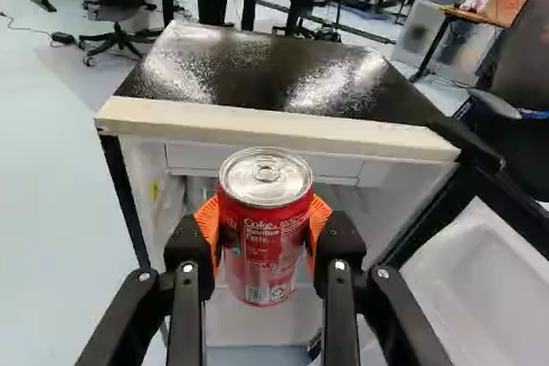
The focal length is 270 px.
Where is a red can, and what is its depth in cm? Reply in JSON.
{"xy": [265, 190], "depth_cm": 15.9}
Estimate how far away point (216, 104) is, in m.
0.328
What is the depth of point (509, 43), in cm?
106.7
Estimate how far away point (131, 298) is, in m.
0.111
